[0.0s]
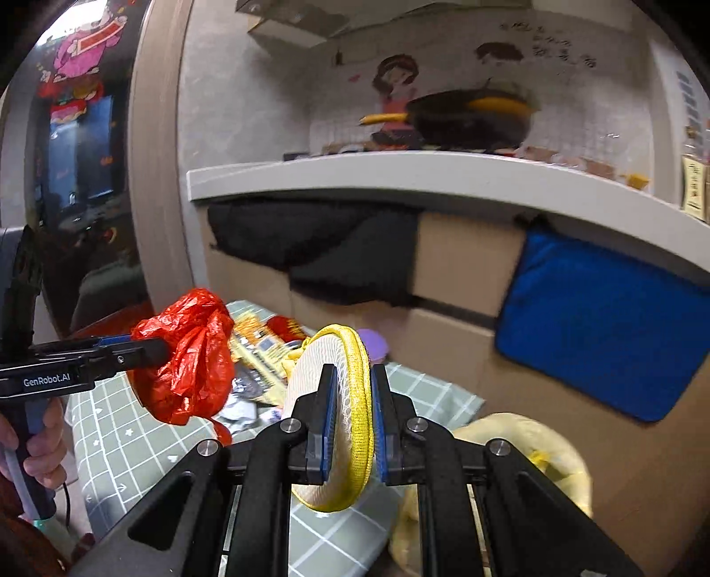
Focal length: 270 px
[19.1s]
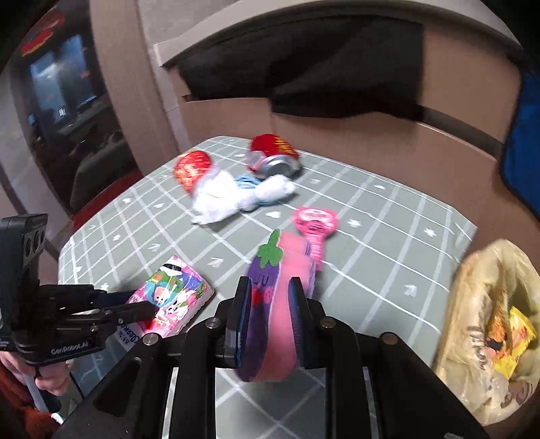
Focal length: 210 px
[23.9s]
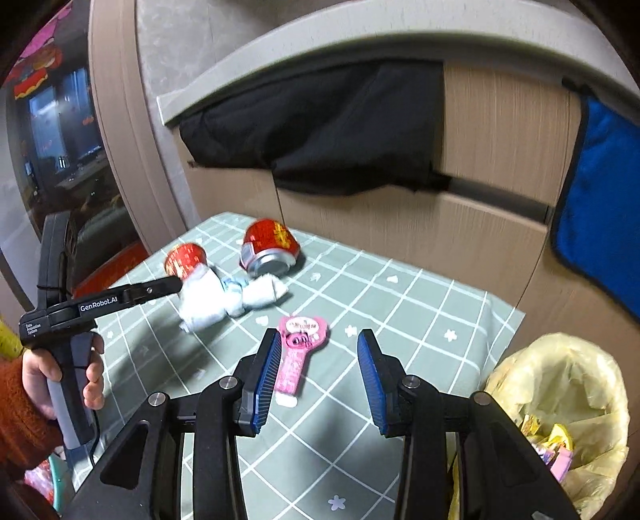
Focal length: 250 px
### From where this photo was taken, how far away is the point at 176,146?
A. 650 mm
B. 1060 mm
A

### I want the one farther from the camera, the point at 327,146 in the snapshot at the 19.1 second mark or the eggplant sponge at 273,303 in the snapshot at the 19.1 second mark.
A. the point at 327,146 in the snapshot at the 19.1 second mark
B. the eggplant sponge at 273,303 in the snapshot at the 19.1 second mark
A

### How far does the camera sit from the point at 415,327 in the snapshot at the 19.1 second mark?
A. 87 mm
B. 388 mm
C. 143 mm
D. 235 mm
C

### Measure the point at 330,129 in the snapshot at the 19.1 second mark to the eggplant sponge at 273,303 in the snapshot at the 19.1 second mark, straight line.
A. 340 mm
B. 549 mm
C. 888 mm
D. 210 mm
A

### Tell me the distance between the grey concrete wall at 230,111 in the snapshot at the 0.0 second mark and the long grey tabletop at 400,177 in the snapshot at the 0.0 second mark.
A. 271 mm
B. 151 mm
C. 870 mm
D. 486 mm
C

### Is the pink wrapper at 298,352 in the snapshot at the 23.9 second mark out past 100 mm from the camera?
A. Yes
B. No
A

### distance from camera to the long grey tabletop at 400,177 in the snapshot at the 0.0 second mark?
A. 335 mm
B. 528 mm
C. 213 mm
A

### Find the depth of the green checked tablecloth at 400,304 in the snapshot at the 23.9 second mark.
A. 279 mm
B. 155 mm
A

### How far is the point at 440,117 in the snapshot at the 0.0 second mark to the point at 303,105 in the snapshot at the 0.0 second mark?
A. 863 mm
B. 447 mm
A

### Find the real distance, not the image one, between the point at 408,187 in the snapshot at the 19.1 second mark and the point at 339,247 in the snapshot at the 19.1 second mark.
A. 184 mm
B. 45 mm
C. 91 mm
A

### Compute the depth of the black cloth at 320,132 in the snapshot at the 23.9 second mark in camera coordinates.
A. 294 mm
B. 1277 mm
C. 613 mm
A

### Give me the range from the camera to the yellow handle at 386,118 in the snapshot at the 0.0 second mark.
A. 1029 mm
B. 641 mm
B

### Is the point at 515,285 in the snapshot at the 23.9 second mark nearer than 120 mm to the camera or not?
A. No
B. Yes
A

